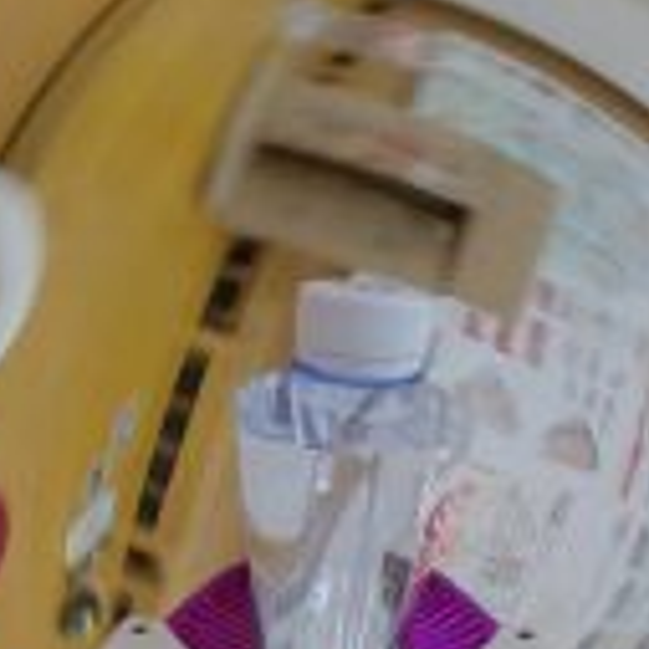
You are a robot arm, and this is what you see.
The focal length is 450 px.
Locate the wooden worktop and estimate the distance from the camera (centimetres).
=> (120, 125), 26.2 cm
